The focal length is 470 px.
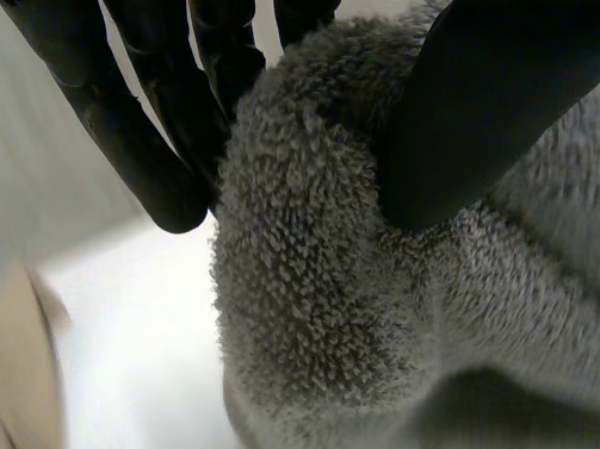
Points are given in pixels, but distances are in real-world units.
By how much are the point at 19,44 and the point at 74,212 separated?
21.1 centimetres

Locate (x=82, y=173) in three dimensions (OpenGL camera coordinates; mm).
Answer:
(-285, 67, -608)

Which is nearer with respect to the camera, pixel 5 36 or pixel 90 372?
pixel 90 372

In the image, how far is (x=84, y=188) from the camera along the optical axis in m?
0.61

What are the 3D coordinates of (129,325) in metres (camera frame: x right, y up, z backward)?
(-0.157, -0.093, -0.424)

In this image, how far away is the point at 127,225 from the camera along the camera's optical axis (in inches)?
25.81

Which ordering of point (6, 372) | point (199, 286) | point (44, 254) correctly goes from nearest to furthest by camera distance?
point (6, 372) < point (199, 286) < point (44, 254)

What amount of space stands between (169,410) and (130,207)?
39.5cm

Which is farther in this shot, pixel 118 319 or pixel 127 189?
pixel 127 189

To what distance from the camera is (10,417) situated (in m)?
0.32

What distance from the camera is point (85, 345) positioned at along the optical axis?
1.357 feet

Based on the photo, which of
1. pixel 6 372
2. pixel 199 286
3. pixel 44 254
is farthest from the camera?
pixel 44 254

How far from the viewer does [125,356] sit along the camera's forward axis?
0.38 m

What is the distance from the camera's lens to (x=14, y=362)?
0.35 metres

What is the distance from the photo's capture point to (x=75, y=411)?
13.44 inches

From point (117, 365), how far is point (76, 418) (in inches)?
2.08

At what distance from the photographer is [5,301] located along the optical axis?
391 millimetres

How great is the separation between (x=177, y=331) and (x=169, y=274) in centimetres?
10.5

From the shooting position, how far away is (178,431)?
0.984 feet

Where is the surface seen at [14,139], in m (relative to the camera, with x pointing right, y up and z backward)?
(-0.346, 0.103, -0.558)

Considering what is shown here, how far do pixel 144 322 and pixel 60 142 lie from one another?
300 mm

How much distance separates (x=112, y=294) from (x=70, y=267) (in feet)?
0.45
